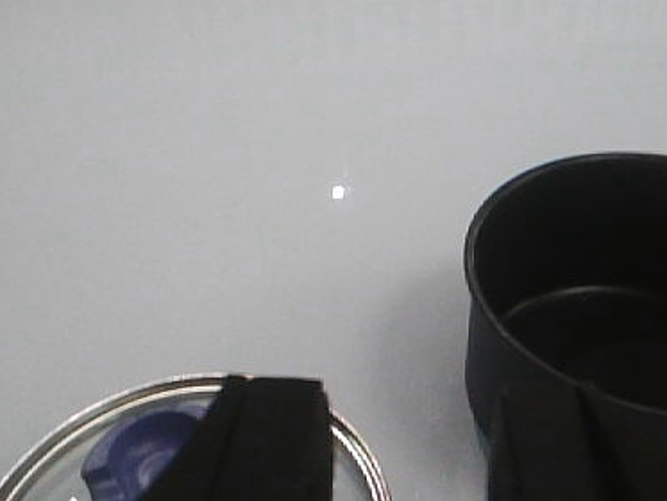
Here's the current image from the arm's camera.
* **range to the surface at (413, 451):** 40.1 cm
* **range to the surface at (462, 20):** 74.5 cm
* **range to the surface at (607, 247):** 45.2 cm
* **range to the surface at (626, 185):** 42.7 cm
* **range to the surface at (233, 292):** 49.3 cm
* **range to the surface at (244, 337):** 46.5 cm
